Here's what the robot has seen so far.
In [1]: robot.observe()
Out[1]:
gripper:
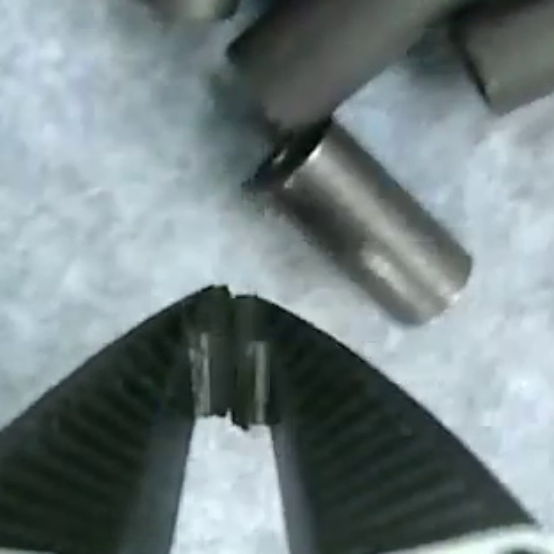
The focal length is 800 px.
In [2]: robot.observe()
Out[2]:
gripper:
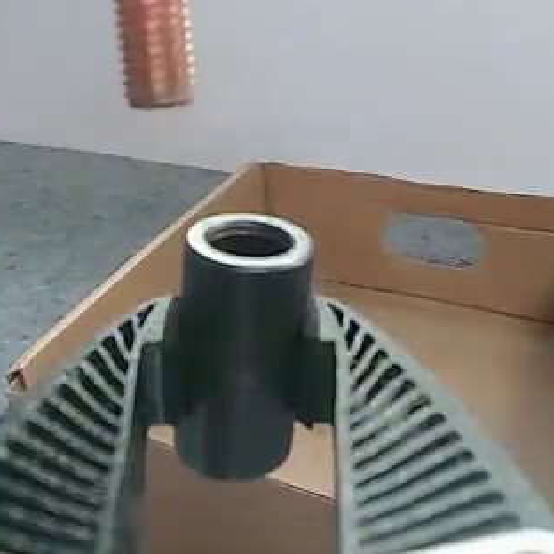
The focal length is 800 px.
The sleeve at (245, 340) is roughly 2.1cm across.
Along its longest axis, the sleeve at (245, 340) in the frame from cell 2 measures 3.9cm.
